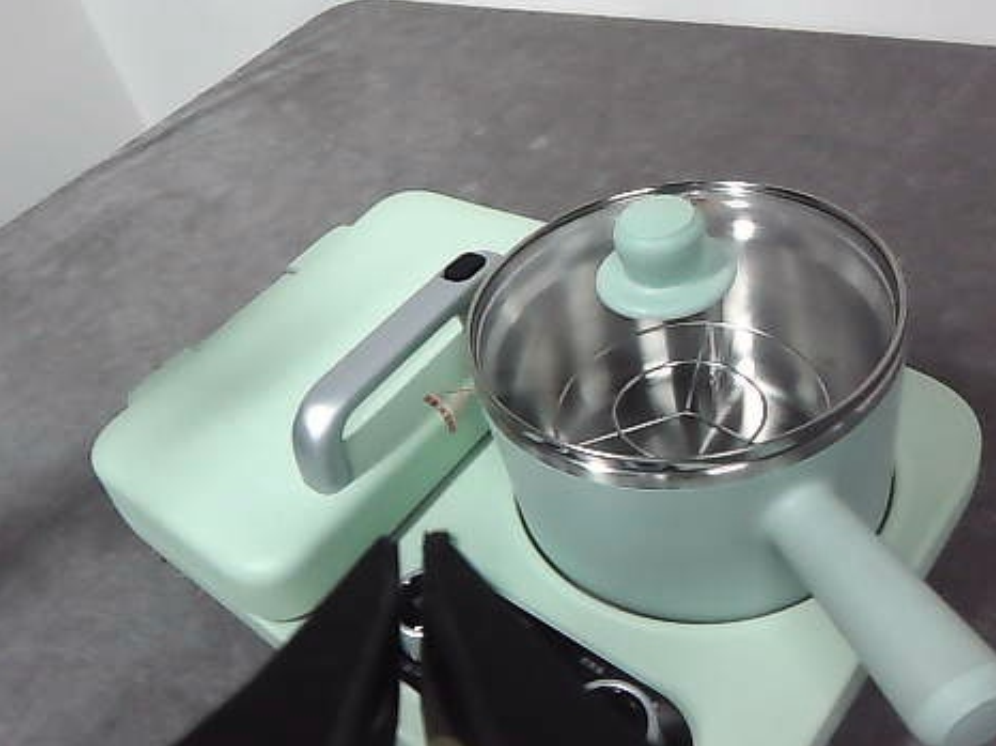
Imagine the robot picked up the pot handle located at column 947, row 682 and placed it at the lid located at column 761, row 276. Would it have moved the object closer to the camera or farther from the camera? -> Farther.
which way from the gripper is the pot handle in the image, left or right? -> Right.
gripper needs to avoid the lid — move left or right? -> Left.
On screen, relative to the pot handle, is the lid up or down? -> Up.
